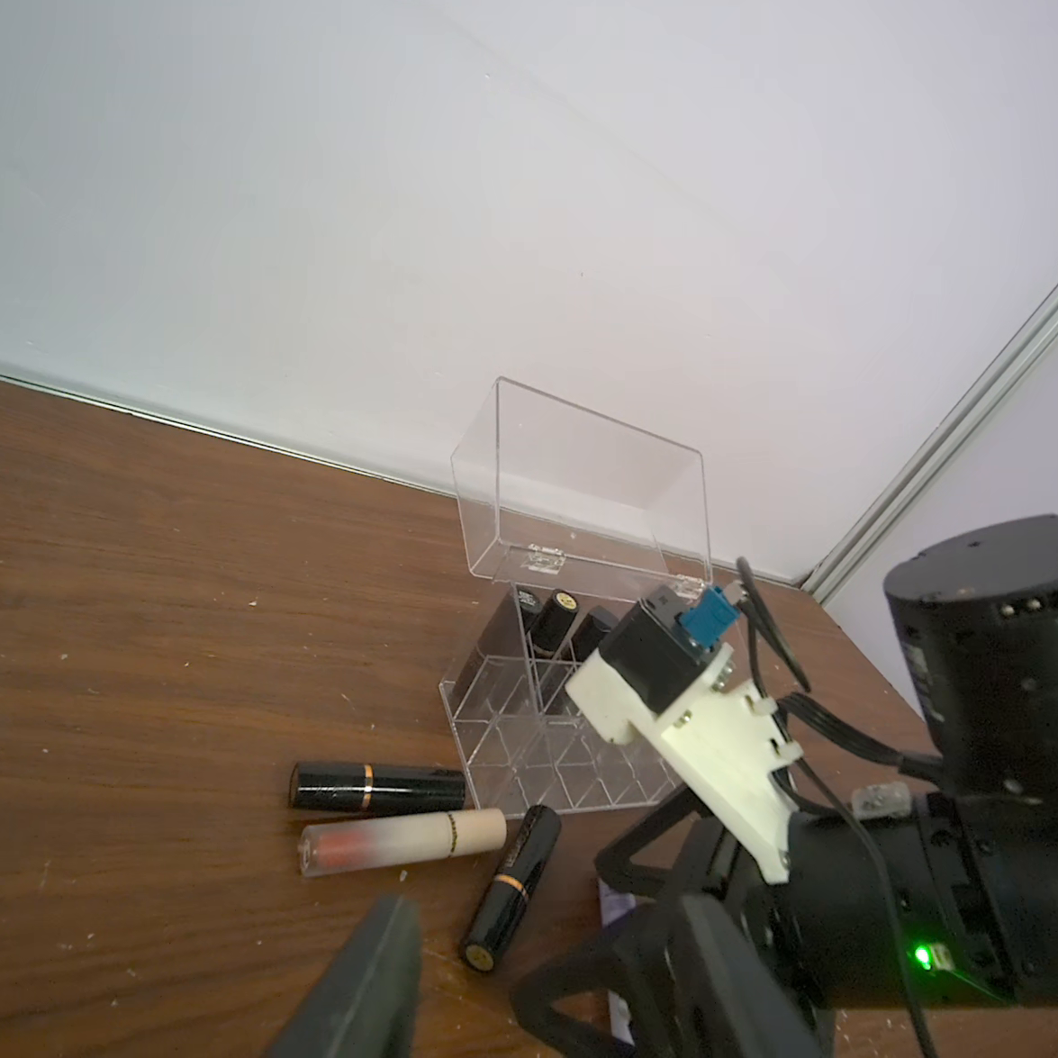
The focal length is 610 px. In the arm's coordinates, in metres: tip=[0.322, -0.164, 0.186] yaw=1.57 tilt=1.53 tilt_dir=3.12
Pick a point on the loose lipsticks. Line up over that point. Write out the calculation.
Loose lipsticks: pixel (403, 844)
Spot straight below the gripper: below the image
Offset right in the image: about 0.011 m
Offset up in the image: about 0.119 m
Image right, in the arm's axes = (cos(yaw), sin(yaw)) = (cos(1.57), sin(1.57)) = (0.001, 1.000)
Image up, in the arm's axes = (-sin(yaw), cos(yaw)) = (-1.000, 0.001)
Move = offset right * image right + offset up * image up = 0.011 * (0.001, 1.000) + 0.119 * (-1.000, 0.001) = (-0.119, 0.011) m
Goal = tip + move = (0.322, -0.164) + (-0.119, 0.011) = (0.203, -0.153) m
Length of the move = sqrt((-0.119)^2 + 0.011^2) = 0.120 m
Lined up to begin with (within 0.02 m)? 0.120 >= 0.02, so no
